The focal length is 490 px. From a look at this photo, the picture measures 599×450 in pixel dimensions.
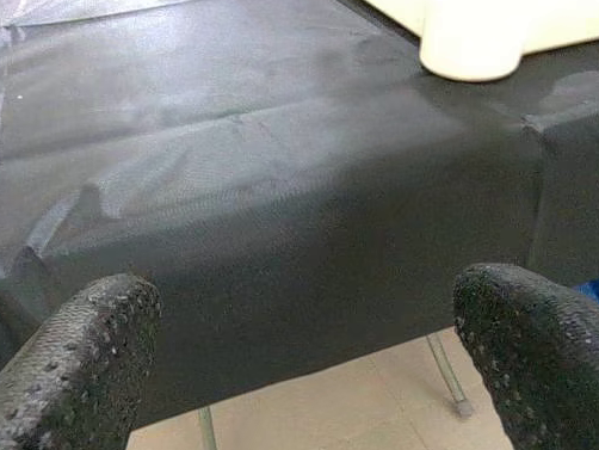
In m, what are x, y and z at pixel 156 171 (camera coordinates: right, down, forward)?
(-0.070, -0.026, 0.234)

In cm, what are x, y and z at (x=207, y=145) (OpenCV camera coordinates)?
(-4.8, -4.2, 24.9)

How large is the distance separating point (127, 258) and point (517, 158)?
19.6cm

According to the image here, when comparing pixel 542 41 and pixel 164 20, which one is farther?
pixel 164 20

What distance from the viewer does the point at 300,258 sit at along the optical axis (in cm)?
22.7

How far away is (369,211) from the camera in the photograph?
0.231 metres

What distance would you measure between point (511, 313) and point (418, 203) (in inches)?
6.27

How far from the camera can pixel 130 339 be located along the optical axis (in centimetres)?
8.0

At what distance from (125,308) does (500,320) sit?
0.066 m

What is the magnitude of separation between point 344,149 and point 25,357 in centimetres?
19.7

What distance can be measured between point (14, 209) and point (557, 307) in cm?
22.2

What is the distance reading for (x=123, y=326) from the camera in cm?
7.8

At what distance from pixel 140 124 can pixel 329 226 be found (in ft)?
0.406

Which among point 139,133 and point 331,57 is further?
point 331,57

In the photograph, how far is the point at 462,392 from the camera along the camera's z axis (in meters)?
0.917

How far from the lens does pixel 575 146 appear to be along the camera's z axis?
0.841 feet

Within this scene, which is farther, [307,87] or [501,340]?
[307,87]

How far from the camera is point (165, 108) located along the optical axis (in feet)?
0.916

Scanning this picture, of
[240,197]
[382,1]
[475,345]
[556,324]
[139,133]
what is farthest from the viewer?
[382,1]

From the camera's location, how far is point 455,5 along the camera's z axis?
27.9 centimetres

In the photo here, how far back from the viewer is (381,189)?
23.1cm

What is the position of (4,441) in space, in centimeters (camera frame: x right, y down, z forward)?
(-3.4, 2.5, 5.2)

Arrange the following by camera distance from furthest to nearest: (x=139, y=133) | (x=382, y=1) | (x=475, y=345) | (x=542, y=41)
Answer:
(x=382, y=1) → (x=542, y=41) → (x=139, y=133) → (x=475, y=345)
